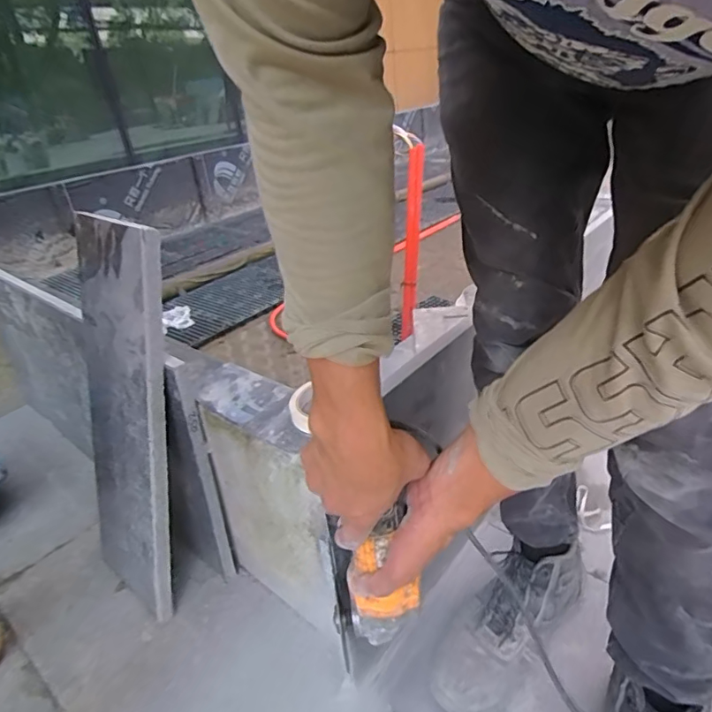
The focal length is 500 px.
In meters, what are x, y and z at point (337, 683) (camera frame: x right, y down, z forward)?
(-0.024, 0.436, 0.687)

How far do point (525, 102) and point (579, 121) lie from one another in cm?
5.4

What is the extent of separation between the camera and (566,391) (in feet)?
1.08

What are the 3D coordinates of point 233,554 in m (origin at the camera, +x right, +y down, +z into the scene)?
(-0.195, 0.315, 0.818)

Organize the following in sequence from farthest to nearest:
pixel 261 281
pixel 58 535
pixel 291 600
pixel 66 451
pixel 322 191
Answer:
1. pixel 261 281
2. pixel 66 451
3. pixel 58 535
4. pixel 291 600
5. pixel 322 191

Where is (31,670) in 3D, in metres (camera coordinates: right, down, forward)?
(-0.472, 0.458, 0.757)

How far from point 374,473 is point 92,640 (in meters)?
0.68

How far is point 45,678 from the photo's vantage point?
74.5cm

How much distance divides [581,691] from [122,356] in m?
0.75

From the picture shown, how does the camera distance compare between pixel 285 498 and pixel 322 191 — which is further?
pixel 285 498

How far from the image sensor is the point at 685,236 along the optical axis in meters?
0.24

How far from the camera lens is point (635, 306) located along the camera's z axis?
0.28 meters

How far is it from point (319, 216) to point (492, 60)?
28.5 centimetres

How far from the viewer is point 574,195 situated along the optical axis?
1.579 feet

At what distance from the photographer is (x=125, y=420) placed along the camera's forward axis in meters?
0.72

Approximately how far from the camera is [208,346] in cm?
207.3

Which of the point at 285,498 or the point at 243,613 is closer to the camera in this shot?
the point at 285,498

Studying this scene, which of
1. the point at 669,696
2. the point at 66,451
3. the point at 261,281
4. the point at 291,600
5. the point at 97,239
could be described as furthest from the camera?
the point at 261,281

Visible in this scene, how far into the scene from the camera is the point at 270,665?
2.384ft

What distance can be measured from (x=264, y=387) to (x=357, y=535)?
0.32 metres

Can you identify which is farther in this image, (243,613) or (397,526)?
(243,613)

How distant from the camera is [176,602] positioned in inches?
31.73

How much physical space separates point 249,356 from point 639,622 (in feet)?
5.57
